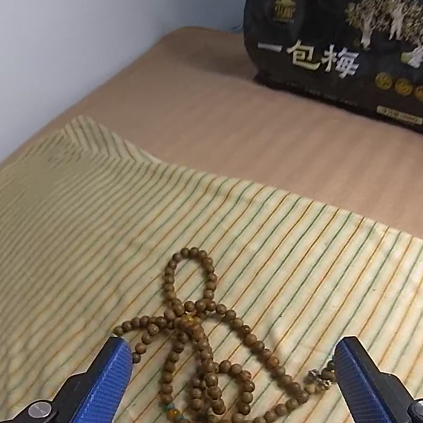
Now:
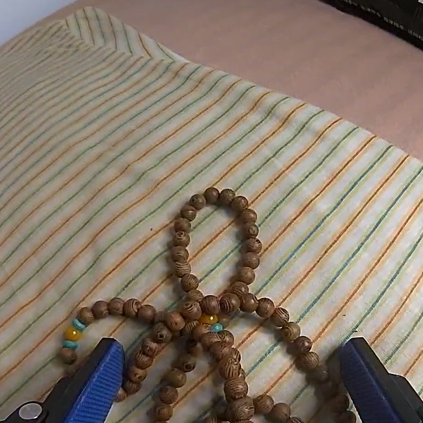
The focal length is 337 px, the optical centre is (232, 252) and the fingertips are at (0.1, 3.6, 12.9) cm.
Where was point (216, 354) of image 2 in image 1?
[196, 339]
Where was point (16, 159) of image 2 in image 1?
[54, 242]
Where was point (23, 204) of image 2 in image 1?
[65, 272]
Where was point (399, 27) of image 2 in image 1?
[317, 93]
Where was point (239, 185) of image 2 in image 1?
[201, 243]
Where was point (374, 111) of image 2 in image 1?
[292, 173]
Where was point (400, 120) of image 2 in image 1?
[312, 174]
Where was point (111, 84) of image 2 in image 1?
[111, 183]
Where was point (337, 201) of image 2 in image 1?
[262, 242]
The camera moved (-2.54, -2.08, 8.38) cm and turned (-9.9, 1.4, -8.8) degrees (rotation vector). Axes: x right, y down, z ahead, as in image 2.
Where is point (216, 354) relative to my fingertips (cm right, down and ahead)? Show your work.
Match in image 1: (196, 339)
Lens distortion: small
Corrected for the turn = (196, 339) rotated by (9.9, -1.4, 8.8) degrees = (181, 272)
Parallax in y = 272 - 354 = -82 px
Pixels from centre = 272 - 252 = 20 px
Depth = (focal length × move down - pixels from centre × move ahead) / parallax = (337 × (-2.08) - 20 × 8.38) / (-82) = (-700.96 - 167.6) / (-82) = -868.56 / (-82) = 10.6 cm
Right of the camera = (x - centre x) × depth / focal length = (216 - 232) × 10.6 / 337 = -0.5 cm
Down from the camera = (y - centre y) × depth / focal length = (354 - 252) × 10.6 / 337 = 3.2 cm
From the fingertips = (right, down, depth) - fingertips = (-0.5, 3.2, 10.6) - (0.1, 3.6, 12.9) = (-0.6, -0.4, -2.3) cm
Would closing now pinch that exact spot? yes
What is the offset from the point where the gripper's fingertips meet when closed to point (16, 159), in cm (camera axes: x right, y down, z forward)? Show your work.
Match in image 1: (54, 242)
Lens distortion: too large to triangulate
Depth ≈ 15.6 cm
Right of the camera ≈ -12.2 cm
Down from the camera ≈ -5.3 cm
From the fingertips = (right, down, depth) - fingertips = (-12.2, -5.3, 15.6) - (0.1, 3.6, 12.9) = (-12.3, -8.9, 2.7) cm
Would closing now pinch that exact spot? no
